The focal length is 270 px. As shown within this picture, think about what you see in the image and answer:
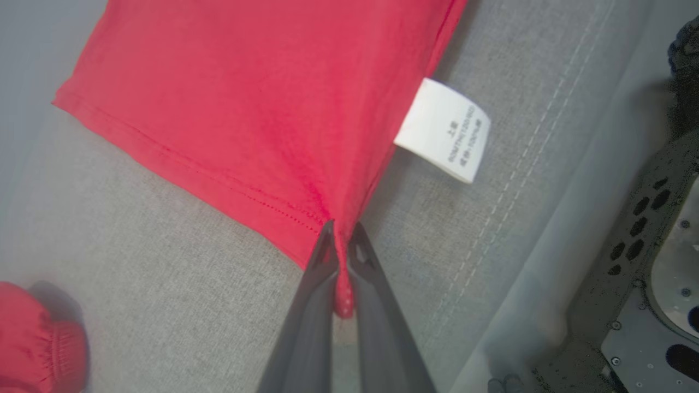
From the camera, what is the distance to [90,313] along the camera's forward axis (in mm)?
168

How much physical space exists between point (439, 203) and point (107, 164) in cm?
22.9

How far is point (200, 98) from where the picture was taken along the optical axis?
16.5 centimetres

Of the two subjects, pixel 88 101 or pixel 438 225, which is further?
pixel 88 101

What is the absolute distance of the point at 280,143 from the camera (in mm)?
140

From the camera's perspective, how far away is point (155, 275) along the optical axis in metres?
0.15

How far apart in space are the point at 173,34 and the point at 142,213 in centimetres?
12.7

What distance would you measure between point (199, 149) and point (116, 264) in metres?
0.09

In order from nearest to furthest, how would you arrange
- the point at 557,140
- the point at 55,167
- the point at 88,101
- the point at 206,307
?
the point at 557,140 → the point at 206,307 → the point at 88,101 → the point at 55,167

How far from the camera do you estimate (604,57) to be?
119mm

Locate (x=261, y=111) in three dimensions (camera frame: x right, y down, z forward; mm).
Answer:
(-49, -54, 149)

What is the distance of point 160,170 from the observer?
16.5 centimetres

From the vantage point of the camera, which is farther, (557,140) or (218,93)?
(218,93)

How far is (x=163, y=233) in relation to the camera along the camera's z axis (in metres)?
0.16

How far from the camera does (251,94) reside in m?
0.15

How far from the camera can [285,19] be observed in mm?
157

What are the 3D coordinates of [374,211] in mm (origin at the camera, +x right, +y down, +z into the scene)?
(12, 2, 127)

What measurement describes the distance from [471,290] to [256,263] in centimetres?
10.4

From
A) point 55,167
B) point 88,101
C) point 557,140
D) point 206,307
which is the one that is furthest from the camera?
point 55,167

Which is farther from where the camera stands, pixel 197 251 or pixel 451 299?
pixel 197 251

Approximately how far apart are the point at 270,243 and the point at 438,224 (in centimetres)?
8.3

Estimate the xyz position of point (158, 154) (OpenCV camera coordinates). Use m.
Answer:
(-0.119, -0.034, 0.165)

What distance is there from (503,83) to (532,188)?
0.162 ft
